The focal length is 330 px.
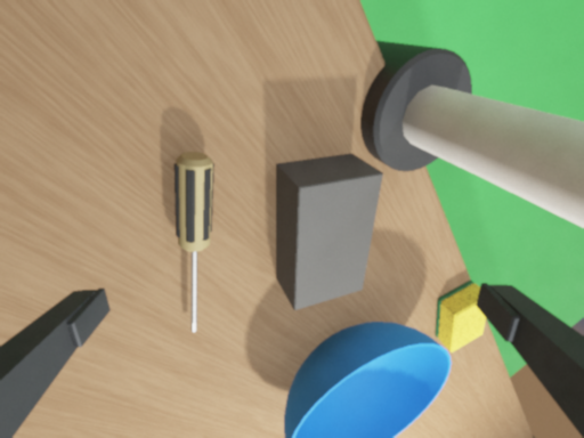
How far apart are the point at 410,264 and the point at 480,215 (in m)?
1.96

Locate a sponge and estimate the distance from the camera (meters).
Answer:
(459, 316), 0.406 meters

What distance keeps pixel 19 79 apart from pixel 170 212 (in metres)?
0.10

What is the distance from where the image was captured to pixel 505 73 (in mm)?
1546

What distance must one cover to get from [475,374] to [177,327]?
0.59m

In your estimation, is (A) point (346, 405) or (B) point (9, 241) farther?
(A) point (346, 405)

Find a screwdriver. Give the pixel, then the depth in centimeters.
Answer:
(193, 211), 20.8 centimeters

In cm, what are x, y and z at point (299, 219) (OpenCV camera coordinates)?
(0.5, 0.0, 21.9)

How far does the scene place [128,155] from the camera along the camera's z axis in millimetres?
198

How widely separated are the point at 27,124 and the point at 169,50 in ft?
0.27

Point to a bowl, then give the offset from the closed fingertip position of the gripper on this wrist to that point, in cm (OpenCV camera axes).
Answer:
[371, 389], offset (10.2, 19.7, 33.1)

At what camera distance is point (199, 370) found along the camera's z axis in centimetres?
31.6

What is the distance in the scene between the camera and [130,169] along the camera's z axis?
0.20 meters

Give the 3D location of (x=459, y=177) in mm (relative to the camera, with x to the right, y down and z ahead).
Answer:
(891, -222, 1779)

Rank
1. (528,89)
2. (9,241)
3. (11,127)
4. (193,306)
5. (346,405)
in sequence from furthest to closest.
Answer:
(528,89)
(346,405)
(193,306)
(9,241)
(11,127)

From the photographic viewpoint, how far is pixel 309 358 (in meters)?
0.34

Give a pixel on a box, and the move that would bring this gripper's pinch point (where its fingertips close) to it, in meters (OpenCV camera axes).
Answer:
(324,226), offset (0.022, -0.018, 0.133)

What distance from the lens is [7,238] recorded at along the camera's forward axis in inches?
7.67

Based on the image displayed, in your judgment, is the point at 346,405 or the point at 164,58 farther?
the point at 346,405

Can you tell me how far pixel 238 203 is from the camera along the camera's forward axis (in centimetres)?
24.4

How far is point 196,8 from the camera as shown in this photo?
176mm
